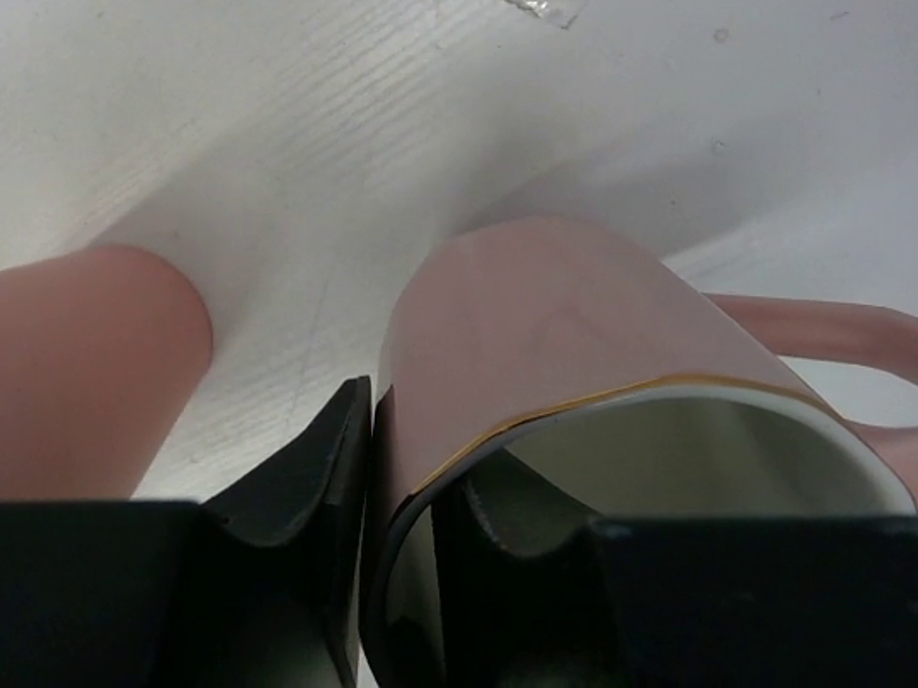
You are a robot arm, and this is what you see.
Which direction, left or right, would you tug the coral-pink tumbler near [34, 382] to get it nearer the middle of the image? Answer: Right
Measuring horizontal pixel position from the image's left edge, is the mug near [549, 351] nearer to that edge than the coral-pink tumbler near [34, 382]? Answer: No
